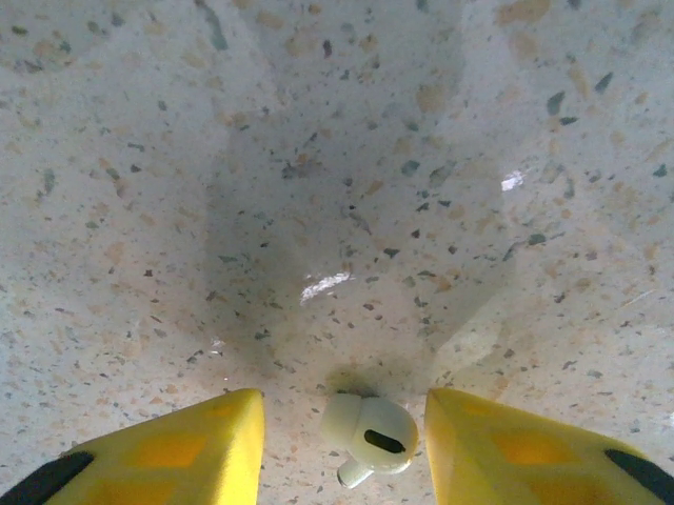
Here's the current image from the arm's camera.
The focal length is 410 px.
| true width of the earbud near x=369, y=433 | 1.9 cm. |
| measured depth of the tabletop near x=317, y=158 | 7.0 cm. |
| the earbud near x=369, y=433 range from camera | 8.9 cm. |
